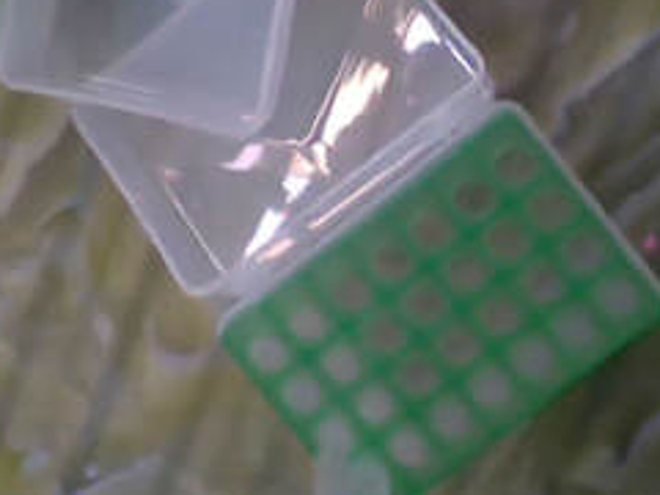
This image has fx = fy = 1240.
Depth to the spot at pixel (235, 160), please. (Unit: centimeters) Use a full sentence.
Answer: From the look of it, the spot at pixel (235, 160) is 50.2 cm from the camera.
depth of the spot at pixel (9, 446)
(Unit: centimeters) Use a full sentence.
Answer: Relative to the camera, the spot at pixel (9, 446) sits at a depth of 56.6 cm.
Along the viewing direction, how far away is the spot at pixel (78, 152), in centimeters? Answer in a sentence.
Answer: The distance between the camera and the spot at pixel (78, 152) comes out to 53.7 cm.
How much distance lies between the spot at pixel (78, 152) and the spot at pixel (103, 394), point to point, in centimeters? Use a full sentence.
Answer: Taking depth into account, the spot at pixel (78, 152) and the spot at pixel (103, 394) are 10.9 cm apart.
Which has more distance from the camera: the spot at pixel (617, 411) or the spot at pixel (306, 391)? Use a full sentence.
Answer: Between the spot at pixel (306, 391) and the spot at pixel (617, 411), the greater distance from the camera belongs to the spot at pixel (617, 411).
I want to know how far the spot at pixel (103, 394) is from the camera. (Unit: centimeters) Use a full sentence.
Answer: In camera coordinates, the spot at pixel (103, 394) has a depth of 55.9 cm.
